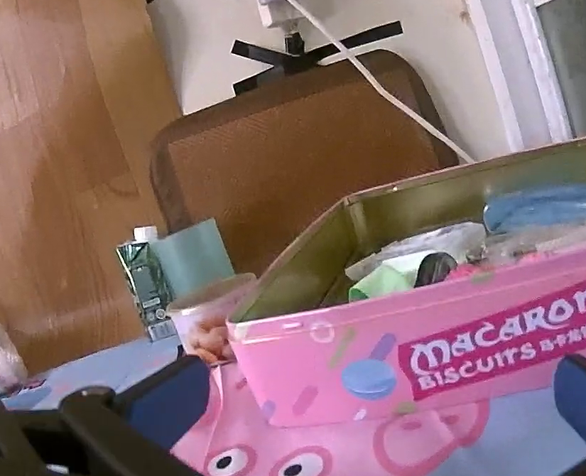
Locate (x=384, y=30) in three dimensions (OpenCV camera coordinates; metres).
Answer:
(0.118, -0.282, 0.673)

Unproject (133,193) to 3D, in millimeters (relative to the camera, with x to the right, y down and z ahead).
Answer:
(-209, -56, 669)

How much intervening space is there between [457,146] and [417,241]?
0.288m

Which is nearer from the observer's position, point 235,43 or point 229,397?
point 229,397

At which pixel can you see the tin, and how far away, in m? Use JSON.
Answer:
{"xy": [535, 337], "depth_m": 0.233}

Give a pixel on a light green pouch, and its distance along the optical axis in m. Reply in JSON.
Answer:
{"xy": [385, 278], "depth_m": 0.373}

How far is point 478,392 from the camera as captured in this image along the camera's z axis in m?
0.252

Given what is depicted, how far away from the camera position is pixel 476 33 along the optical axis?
2.208ft

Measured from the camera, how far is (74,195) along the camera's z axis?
0.662 meters

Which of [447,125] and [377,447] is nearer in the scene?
[377,447]

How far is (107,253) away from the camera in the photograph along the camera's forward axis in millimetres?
679

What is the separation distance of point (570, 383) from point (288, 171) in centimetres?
56.6

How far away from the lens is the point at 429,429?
0.795ft

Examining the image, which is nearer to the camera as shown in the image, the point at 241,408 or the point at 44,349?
the point at 241,408

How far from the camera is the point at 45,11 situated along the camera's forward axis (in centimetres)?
61.0

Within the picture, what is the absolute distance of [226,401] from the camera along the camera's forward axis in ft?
1.124

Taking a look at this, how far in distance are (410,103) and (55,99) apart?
46.7 centimetres

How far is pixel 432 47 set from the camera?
26.80 inches

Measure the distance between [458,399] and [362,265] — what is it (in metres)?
0.226
